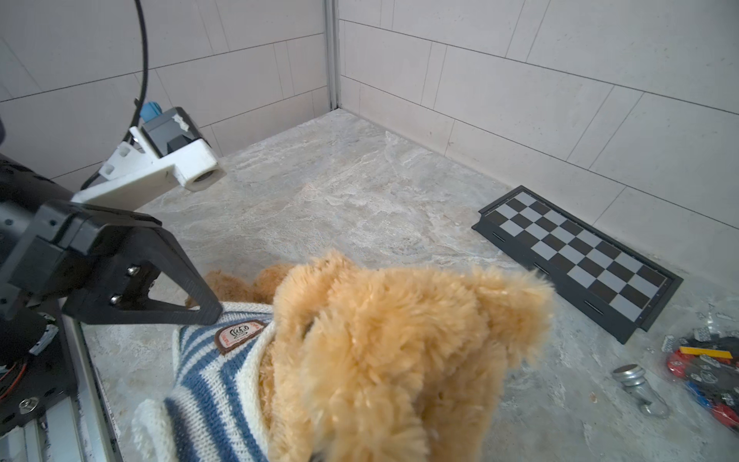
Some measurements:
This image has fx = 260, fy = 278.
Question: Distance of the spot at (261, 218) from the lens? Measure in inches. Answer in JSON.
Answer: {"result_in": 19.3}

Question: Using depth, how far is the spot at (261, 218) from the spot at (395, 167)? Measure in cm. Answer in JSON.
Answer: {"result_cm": 31.6}

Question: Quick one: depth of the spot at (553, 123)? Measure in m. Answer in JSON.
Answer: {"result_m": 0.474}

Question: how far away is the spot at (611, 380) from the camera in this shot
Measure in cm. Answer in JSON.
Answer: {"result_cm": 31.5}

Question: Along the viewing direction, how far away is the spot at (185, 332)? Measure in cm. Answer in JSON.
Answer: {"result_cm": 19.8}

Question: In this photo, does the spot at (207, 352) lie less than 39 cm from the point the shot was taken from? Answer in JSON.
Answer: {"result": true}

